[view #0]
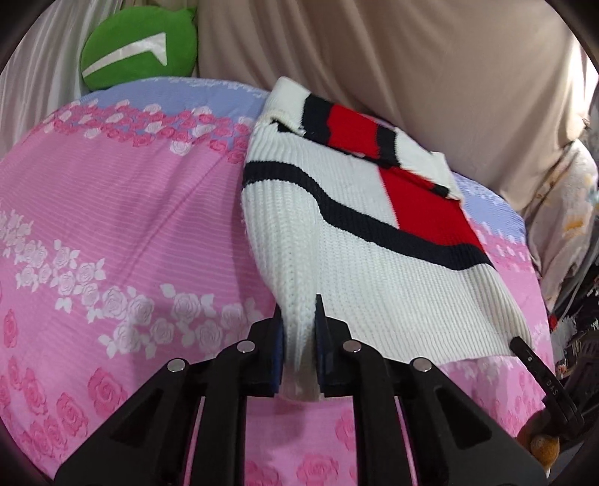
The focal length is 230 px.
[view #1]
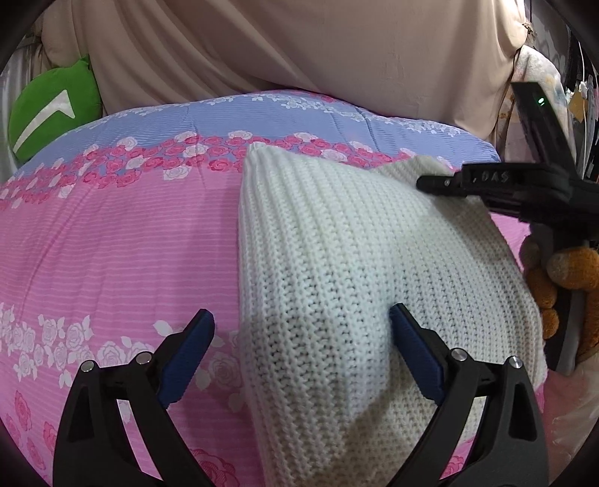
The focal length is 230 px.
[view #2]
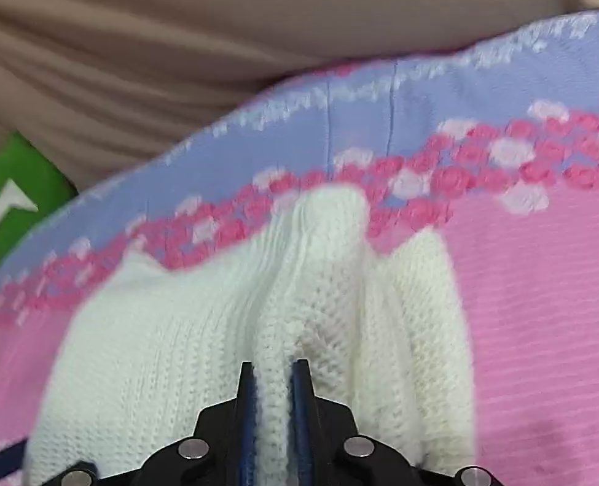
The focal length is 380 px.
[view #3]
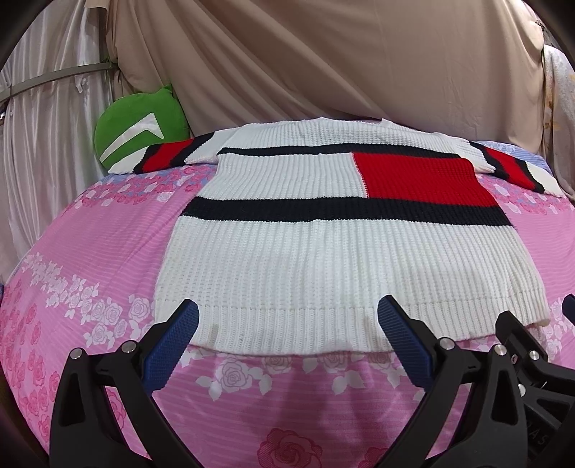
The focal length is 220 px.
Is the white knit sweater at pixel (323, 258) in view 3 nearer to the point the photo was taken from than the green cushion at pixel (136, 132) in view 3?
Yes
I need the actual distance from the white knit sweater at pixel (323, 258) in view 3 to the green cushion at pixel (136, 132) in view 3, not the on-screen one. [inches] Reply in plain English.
I get 26.8 in.
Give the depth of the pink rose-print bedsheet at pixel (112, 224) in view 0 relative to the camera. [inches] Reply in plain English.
It's roughly 6.6 in from the lens.
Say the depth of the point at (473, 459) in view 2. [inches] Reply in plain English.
Its depth is about 4.3 in.
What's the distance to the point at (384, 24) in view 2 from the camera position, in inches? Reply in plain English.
About 14.9 in.
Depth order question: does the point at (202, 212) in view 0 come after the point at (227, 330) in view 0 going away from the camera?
Yes
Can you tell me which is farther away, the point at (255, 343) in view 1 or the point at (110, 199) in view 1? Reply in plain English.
the point at (110, 199) in view 1
